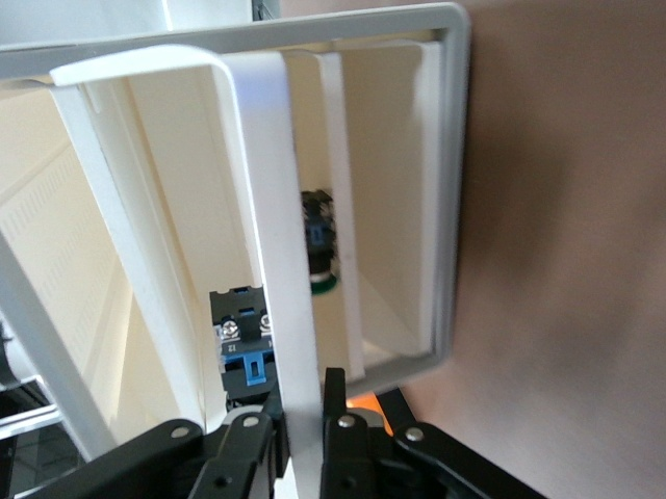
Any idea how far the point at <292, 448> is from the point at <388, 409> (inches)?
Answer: roughly 14.9 inches
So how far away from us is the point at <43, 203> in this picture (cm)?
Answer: Estimated at 28.6 centimetres.
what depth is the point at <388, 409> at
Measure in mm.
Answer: Close to 478 millimetres.
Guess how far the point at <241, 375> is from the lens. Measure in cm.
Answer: Depth: 19.3 centimetres.
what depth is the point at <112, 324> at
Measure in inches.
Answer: Approximately 14.3 inches.
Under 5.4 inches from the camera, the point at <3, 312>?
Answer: no
